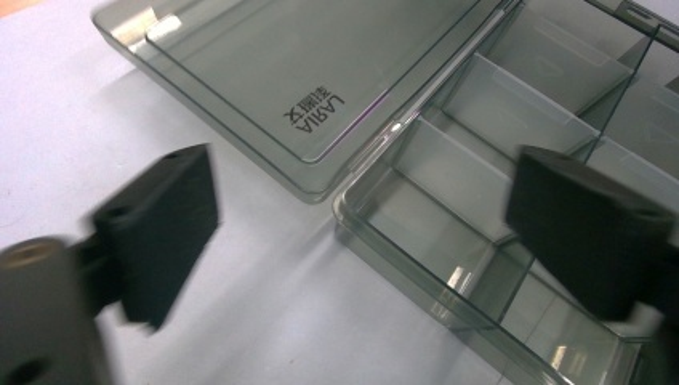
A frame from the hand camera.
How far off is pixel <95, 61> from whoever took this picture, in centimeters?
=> About 18.3 centimeters from the camera.
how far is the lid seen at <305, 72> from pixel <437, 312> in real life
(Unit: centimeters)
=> Just about 14.1 centimeters.
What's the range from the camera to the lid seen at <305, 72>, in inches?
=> It's about 7.7 inches away.
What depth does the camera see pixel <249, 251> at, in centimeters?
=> Roughly 15.0 centimeters from the viewpoint.
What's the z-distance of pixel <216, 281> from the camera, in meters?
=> Its depth is about 0.143 meters.
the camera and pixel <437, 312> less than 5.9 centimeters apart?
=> no
